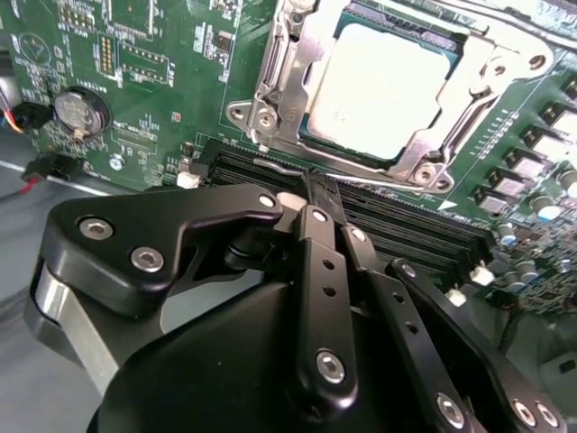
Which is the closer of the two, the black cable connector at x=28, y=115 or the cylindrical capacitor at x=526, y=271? black cable connector
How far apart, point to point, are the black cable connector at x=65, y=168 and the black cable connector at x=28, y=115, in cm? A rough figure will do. 3
